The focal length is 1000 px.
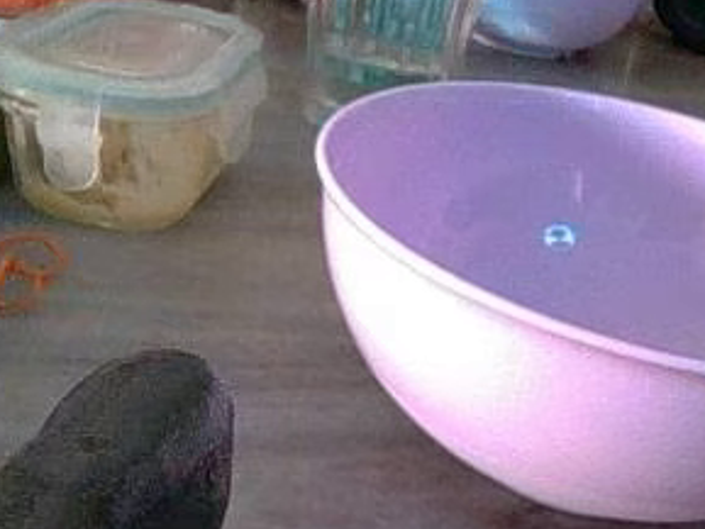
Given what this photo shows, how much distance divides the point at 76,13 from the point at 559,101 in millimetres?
154

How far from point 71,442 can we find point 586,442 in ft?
0.37

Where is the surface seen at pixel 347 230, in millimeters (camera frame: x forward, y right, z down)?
(189, 0, -6)

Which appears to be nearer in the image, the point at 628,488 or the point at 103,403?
the point at 103,403

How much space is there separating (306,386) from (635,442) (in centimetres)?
9.4

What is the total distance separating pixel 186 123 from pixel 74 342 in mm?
75

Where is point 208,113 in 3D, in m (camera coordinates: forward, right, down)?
(0.294, -0.040, -0.042)

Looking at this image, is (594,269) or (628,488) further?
(594,269)

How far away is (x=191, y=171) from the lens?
299 millimetres

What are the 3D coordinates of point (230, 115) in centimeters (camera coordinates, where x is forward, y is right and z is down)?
(30.6, -3.5, -4.4)

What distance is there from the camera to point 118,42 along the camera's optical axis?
1.011ft

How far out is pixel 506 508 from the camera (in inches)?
8.15

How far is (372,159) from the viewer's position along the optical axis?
23.5 centimetres

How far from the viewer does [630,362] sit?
0.510 feet

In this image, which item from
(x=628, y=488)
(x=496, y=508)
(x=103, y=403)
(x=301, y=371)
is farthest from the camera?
(x=301, y=371)

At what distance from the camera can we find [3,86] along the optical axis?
0.29 metres

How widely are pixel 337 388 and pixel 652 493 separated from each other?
0.09 metres

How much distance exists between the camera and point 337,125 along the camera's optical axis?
0.22 m

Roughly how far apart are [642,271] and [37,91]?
169 millimetres

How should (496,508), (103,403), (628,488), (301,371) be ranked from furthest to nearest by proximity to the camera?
(301,371)
(496,508)
(628,488)
(103,403)

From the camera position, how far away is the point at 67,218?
299 millimetres

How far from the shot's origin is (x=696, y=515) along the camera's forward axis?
7.10 inches

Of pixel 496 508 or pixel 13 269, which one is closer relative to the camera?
pixel 496 508
